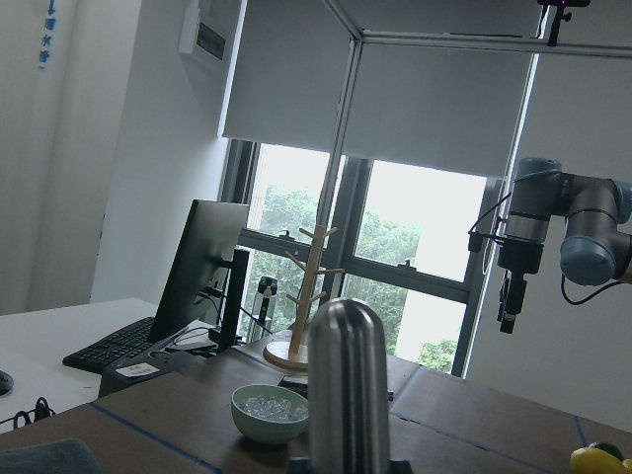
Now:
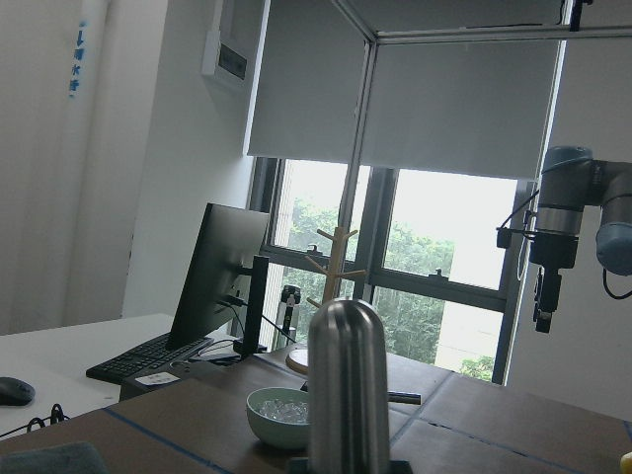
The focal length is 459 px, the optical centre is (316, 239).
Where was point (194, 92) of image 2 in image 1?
[170, 71]
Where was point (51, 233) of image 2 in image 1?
[17, 210]
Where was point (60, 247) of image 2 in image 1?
[27, 224]
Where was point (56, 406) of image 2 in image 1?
[41, 399]
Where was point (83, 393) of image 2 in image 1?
[61, 382]
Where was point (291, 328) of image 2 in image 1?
[267, 318]
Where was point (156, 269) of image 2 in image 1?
[127, 250]
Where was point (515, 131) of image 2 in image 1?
[488, 130]
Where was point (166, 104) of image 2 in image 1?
[142, 82]
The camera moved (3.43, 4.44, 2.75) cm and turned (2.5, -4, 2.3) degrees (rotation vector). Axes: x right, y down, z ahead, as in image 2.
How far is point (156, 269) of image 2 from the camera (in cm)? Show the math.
In image 1: (127, 250)
Lens distortion: small
Corrected for the turn = (127, 250) rotated by (-2.5, 4, -2.3) degrees = (164, 276)
Shift in x = 164 - 156 = 8 px, too small to triangulate
Depth by eye: about 248.0 cm
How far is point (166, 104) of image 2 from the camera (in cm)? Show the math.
In image 1: (142, 82)
Lens distortion: small
Corrected for the turn = (142, 82) rotated by (-2.5, 4, -2.3) degrees = (174, 114)
Shift in y = 114 - 104 = 10 px
Pixels from centre = 114 - 239 = -125 px
Depth = (focal length * move down - pixels from centre * move ahead) / shift = (459 * 4.44 - (-125) * 2.75) / 10 = (2037.96 - (-343.75)) / 10 = 2381.71 / 10 = 238.2 cm
